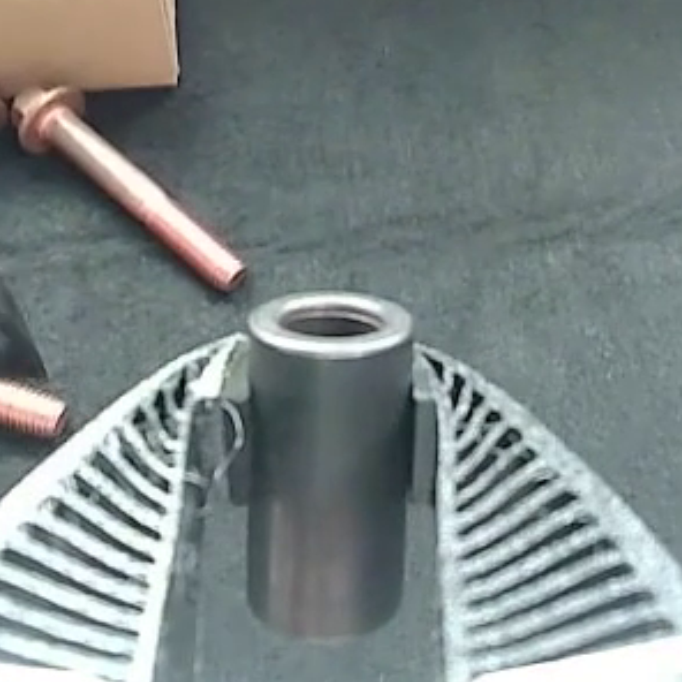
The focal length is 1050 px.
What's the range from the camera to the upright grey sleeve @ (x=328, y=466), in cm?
Estimated at 11.8 centimetres.
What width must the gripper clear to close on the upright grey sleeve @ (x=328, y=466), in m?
Around 0.020 metres, I'd say.
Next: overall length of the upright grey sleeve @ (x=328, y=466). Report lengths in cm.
It comes to about 4.0 centimetres.
